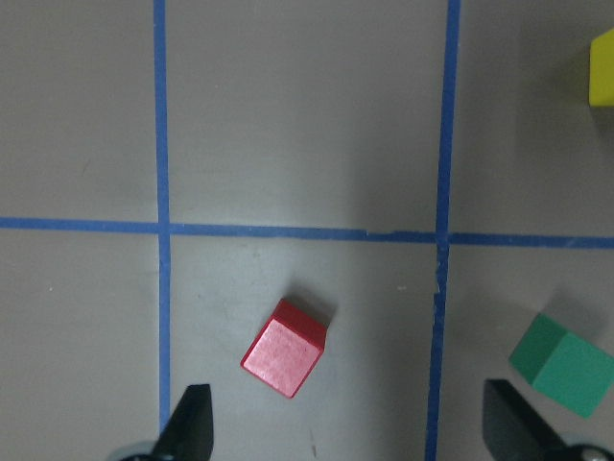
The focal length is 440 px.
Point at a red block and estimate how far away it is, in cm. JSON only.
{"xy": [286, 350], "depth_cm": 33.8}
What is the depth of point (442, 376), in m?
0.385
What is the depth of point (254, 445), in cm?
40.5
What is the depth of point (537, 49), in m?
0.349
